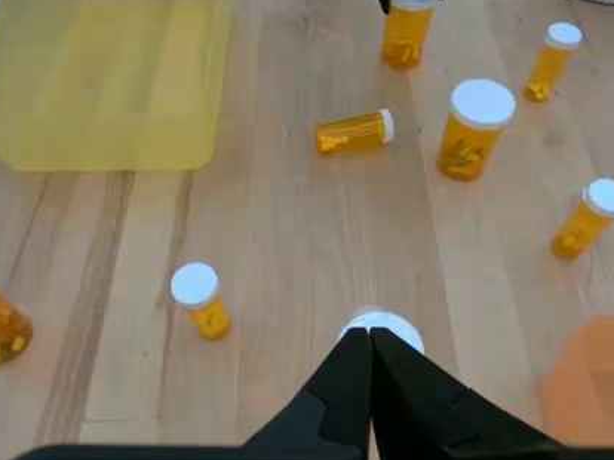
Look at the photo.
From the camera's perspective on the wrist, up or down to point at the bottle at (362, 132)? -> up
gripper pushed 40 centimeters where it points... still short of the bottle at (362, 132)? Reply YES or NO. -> NO
